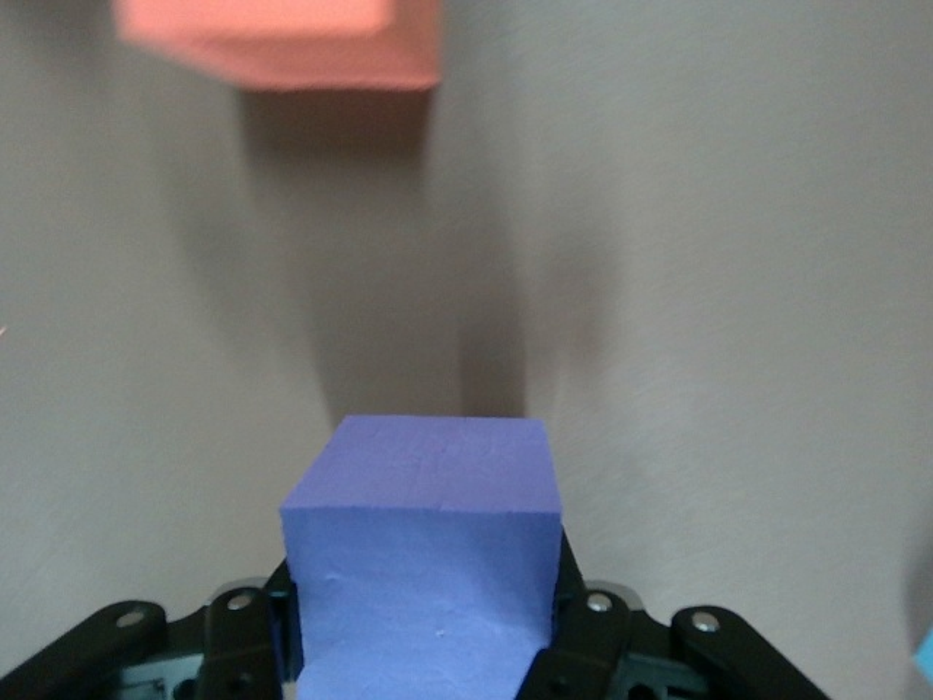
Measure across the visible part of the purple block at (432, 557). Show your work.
Physical size ≈ 5.7 cm
Endpoints: (287, 557), (557, 557)
Size in the image = 557 − 287 = 270 px
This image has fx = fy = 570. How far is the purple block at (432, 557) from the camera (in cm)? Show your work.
Depth = focal length × physical size / size in the image = 570 × 5.7 / 270 = 12.0 cm
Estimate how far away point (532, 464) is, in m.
0.135
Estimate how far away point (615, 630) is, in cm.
10.6
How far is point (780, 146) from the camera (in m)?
0.166
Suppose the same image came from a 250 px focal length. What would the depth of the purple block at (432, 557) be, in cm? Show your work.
Depth = focal length × physical size / size in the image = 250 × 5.7 / 270 = 5.3 cm
